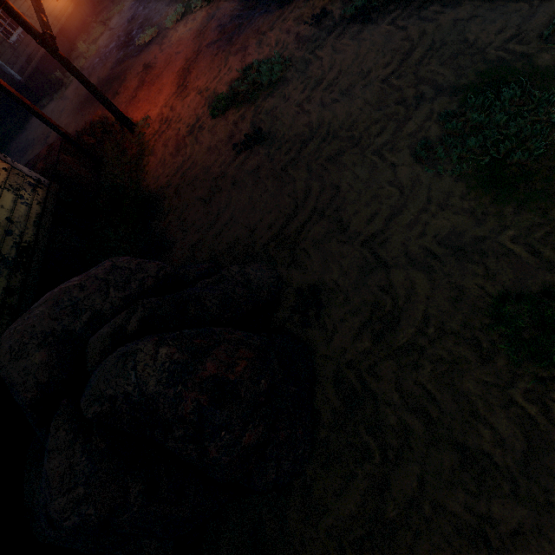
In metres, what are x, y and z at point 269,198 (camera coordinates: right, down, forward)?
(-0.13, -1.23, 4.29)

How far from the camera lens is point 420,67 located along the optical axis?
4.02 meters

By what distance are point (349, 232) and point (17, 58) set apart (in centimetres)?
1806

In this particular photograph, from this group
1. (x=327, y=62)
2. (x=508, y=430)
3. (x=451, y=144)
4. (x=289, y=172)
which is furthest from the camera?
(x=327, y=62)

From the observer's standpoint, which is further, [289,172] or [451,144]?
[289,172]

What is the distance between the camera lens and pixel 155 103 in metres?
7.61

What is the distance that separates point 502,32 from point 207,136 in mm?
4880

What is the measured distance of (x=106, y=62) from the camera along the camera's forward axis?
37.4ft

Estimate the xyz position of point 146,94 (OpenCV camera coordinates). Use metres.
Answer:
(-3.87, -5.40, 8.16)

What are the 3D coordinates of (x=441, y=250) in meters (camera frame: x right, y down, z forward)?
(1.72, -0.29, 2.90)

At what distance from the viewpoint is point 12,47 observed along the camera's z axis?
40.6 ft

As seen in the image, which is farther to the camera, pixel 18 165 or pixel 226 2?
pixel 226 2

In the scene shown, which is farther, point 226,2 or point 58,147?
point 226,2

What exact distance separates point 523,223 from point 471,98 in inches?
74.1

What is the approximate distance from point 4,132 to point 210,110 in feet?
46.7

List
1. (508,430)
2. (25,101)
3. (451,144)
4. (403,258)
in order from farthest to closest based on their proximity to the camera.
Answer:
(25,101)
(451,144)
(403,258)
(508,430)

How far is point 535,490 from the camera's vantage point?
199cm

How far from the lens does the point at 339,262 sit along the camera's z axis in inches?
132

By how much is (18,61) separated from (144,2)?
6.26 m

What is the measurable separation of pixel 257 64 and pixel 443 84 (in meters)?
3.91

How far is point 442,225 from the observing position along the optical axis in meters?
3.00

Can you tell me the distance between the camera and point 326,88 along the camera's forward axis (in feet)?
15.5

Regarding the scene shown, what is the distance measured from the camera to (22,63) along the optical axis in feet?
41.4
